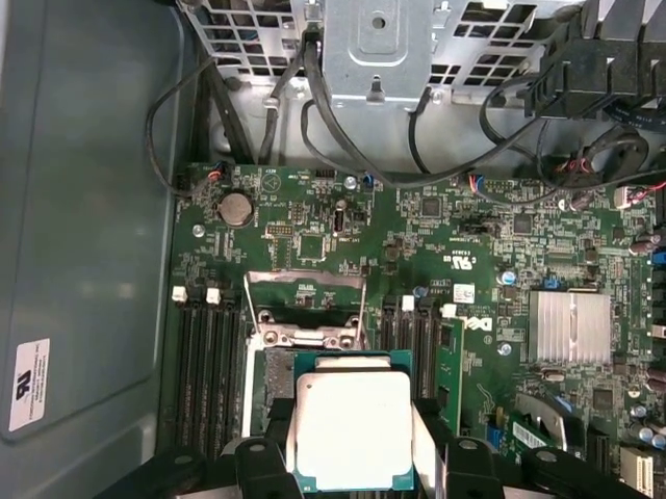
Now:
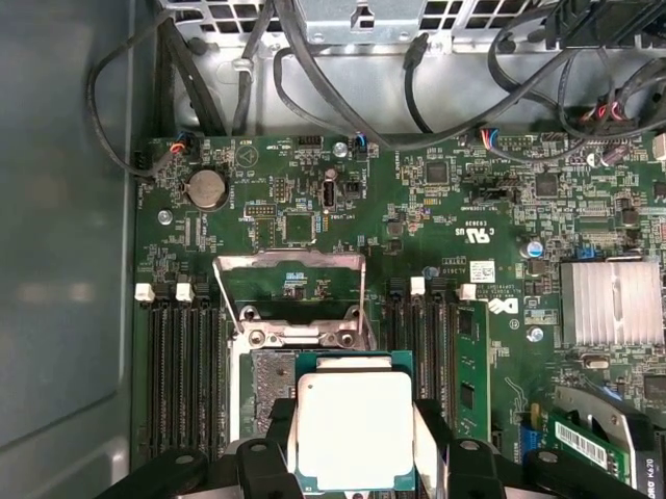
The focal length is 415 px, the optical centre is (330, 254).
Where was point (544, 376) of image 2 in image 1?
[510, 385]
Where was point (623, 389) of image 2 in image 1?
[576, 399]
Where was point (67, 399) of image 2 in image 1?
[117, 379]
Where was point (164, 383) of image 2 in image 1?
[190, 370]
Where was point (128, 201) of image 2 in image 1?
[168, 215]
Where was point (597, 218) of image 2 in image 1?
[563, 255]
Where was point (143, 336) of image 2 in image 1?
[174, 330]
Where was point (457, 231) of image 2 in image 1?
[444, 258]
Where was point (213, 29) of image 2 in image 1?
[248, 72]
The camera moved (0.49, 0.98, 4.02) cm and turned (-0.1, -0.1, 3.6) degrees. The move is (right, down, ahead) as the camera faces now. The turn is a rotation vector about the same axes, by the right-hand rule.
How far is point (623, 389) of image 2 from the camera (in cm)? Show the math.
In image 1: (576, 399)
Lens distortion: small
With the camera's turn undone = (576, 399) rotated by (0.1, 0.1, -3.6) degrees = (585, 383)
Shift in x = 585 - 623 = -38 px
Pixels from centre = 585 - 330 = 255 px
Depth = (focal length × move right - pixels from centre × move ahead) / shift = (415 × 0.49 - 255 × 4.02) / (-38) = (203.35 - 1025.1) / (-38) = -821.75 / (-38) = 21.6 cm
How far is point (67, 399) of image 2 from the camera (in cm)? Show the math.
In image 1: (117, 379)
Lens distortion: small
With the camera's turn undone = (117, 379) rotated by (0.1, 0.1, -3.6) degrees = (126, 391)
Shift in x = 126 - 67 = 59 px
Pixels from centre = 126 - 330 = -204 px
Depth = (focal length × move right - pixels from centre × move ahead) / shift = (415 × 0.49 - (-204) × 4.02) / 59 = (203.35 - (-820.08)) / 59 = 1023.43 / 59 = 17.3 cm
